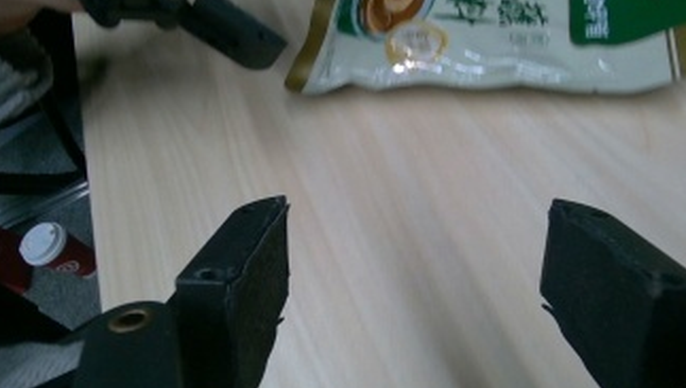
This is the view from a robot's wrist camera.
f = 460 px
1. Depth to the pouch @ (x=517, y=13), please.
216 mm
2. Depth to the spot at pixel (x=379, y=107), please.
227 mm
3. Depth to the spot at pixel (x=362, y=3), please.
248 mm
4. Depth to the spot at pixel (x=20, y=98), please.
278 mm
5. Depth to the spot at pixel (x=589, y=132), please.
187 mm
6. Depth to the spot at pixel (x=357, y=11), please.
246 mm
